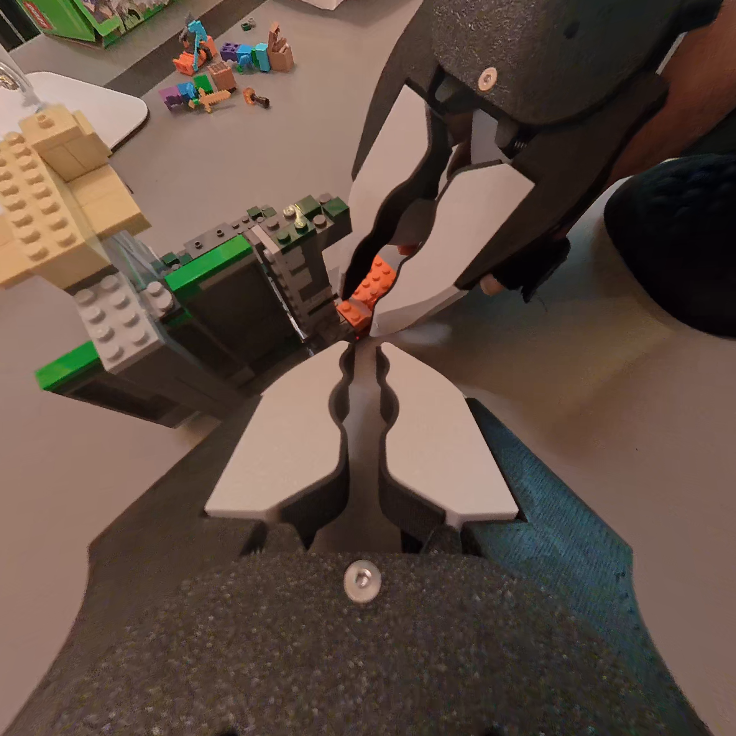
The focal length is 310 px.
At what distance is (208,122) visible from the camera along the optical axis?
0.268m

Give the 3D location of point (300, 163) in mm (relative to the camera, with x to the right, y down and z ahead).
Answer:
(-53, -161, 243)

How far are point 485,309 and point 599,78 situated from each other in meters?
0.112

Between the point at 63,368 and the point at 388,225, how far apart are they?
13.5 cm

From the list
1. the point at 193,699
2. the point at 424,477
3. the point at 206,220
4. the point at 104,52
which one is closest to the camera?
the point at 193,699

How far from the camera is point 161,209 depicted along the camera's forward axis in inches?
9.04

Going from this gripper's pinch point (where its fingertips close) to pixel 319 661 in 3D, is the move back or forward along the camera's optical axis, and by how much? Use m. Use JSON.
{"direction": "back", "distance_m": 0.103}

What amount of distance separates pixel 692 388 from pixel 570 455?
0.257 ft

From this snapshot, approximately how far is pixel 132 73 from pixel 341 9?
0.744ft

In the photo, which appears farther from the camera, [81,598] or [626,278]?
[626,278]

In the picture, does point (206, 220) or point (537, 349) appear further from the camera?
point (206, 220)

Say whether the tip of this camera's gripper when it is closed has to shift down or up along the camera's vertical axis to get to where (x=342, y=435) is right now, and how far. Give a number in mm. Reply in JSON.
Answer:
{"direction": "down", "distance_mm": 27}

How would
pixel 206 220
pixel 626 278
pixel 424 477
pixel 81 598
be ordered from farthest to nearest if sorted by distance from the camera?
pixel 206 220 → pixel 626 278 → pixel 81 598 → pixel 424 477

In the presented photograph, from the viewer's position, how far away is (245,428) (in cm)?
8.2

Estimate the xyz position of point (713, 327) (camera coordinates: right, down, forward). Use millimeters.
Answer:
(190, -22, 170)

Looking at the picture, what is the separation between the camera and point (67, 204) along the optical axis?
9.7 centimetres

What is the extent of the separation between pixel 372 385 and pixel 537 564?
122 mm

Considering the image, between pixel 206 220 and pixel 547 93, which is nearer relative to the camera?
pixel 547 93

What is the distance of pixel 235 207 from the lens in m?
0.227

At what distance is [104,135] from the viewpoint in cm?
26.0

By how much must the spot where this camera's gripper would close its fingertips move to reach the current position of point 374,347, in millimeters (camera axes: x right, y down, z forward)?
(5, -3, 36)

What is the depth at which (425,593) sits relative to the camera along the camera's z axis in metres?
0.048

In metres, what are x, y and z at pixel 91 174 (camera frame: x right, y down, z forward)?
(-0.102, -0.072, 0.114)

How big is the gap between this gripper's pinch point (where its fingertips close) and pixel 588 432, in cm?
12.2

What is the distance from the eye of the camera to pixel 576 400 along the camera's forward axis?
6.43 inches

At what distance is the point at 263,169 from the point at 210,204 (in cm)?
5.1

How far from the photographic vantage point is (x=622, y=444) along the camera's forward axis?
15.4cm
